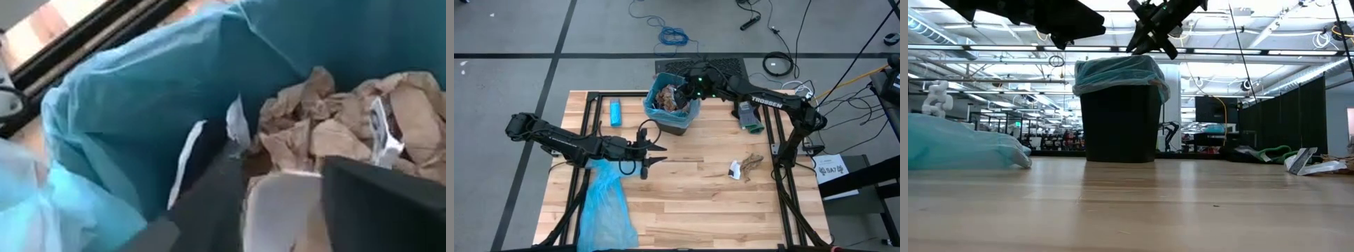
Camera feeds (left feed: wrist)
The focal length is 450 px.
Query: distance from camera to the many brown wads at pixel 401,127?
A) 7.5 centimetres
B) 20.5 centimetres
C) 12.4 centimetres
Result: B
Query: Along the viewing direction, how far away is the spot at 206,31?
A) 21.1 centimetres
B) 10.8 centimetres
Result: A
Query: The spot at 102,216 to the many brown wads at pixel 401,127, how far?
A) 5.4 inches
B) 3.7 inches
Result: A
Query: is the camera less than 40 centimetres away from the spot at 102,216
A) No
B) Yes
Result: B
